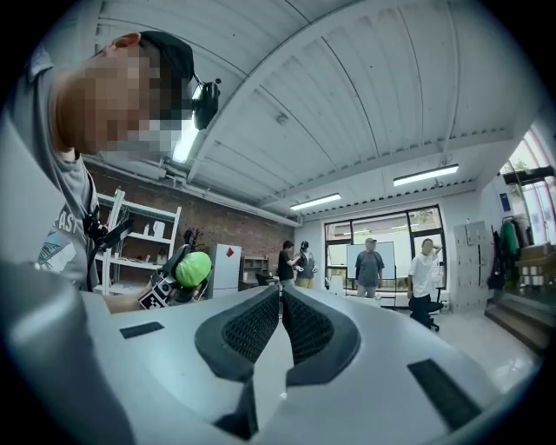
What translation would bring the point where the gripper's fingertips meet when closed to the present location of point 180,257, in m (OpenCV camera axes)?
(-0.237, 0.033, 0.169)

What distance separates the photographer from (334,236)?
13.734 ft

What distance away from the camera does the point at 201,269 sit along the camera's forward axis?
267mm

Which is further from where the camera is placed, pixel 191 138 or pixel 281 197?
pixel 281 197

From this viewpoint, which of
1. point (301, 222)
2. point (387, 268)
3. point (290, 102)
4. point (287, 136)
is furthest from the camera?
point (301, 222)

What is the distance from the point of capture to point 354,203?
11.452 ft

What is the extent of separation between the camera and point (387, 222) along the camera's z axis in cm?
312.9

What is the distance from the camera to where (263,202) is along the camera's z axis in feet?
11.583

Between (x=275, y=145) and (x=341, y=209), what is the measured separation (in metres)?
2.943

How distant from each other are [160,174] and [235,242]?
2.216m

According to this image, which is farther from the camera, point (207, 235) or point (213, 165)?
point (207, 235)

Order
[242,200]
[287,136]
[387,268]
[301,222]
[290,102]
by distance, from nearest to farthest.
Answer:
[290,102] < [287,136] < [387,268] < [242,200] < [301,222]

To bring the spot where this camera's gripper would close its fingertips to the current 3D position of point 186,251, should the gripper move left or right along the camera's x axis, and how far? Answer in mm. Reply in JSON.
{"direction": "left", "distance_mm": 224}

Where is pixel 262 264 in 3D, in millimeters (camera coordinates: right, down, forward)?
(-448, 1175, 3598)

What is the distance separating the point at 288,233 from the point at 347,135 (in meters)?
3.747

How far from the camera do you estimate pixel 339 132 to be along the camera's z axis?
1.395 meters

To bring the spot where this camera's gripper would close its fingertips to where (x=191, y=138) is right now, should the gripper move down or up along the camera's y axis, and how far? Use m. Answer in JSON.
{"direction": "up", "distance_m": 0.976}

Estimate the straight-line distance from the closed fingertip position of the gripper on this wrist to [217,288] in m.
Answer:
2.553

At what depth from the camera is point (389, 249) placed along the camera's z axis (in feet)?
8.220

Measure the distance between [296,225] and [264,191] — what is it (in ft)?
7.258

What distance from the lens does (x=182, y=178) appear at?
2074mm

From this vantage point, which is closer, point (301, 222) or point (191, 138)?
point (191, 138)

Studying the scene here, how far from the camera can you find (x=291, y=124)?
1.378 m

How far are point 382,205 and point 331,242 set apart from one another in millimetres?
1972

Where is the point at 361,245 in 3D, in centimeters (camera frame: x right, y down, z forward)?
(211.6, 57.1, 299.2)

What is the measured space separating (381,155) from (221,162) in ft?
8.753

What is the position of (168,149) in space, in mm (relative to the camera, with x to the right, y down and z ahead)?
(-1814, -1203, 1605)
